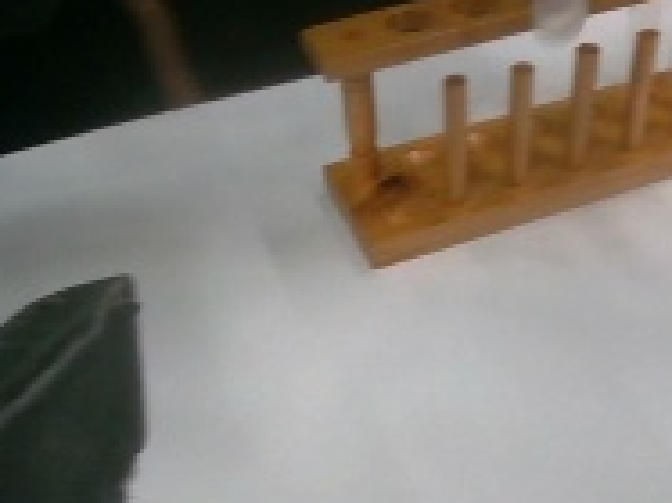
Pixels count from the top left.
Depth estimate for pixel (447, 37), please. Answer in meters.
approximately 0.322 meters

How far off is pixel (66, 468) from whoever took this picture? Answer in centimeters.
approximately 7.7 centimeters

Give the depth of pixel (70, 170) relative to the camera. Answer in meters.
approximately 0.438 meters

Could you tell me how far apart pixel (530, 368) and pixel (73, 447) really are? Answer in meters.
approximately 0.233 meters

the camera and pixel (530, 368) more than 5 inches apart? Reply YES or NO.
YES

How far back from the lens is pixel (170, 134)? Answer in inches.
approximately 17.9 inches

